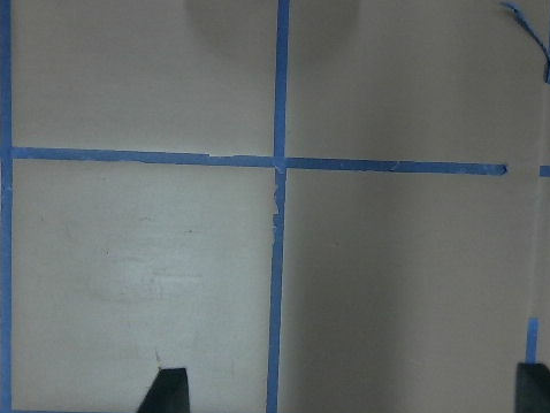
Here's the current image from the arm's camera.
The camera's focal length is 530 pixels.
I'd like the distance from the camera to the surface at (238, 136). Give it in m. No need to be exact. 0.48 m
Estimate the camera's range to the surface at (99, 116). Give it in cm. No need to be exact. 48 cm
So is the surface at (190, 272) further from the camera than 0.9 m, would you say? nope
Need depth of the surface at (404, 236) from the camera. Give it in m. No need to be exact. 0.49 m
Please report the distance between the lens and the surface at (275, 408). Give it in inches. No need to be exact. 20 in
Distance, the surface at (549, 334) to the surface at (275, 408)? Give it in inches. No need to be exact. 11 in
